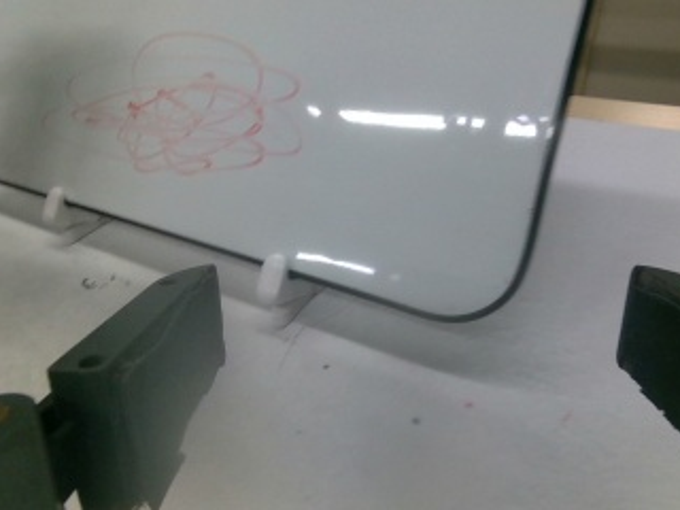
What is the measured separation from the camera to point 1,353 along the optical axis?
23.7cm

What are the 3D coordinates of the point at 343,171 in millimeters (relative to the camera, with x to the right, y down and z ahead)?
(2, -37, 204)

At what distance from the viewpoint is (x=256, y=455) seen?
0.177 metres

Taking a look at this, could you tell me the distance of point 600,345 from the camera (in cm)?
19.2

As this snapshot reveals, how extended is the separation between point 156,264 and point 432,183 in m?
0.174

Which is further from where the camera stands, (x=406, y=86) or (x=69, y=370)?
(x=406, y=86)

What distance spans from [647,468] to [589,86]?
1.494 m

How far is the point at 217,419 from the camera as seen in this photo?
0.192 m

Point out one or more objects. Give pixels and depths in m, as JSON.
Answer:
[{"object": "scribble", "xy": [190, 117], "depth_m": 0.249}]

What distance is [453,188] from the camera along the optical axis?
0.595 feet

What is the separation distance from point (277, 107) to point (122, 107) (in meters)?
0.108

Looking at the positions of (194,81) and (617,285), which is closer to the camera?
(617,285)

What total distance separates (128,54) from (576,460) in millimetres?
301

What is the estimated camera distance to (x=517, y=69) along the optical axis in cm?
17.1

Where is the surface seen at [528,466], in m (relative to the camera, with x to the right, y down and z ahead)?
(0.067, 0.075, 0.159)

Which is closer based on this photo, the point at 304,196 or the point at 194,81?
the point at 304,196

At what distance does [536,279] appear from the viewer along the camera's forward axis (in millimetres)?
228

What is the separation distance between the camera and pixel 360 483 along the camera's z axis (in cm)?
16.3
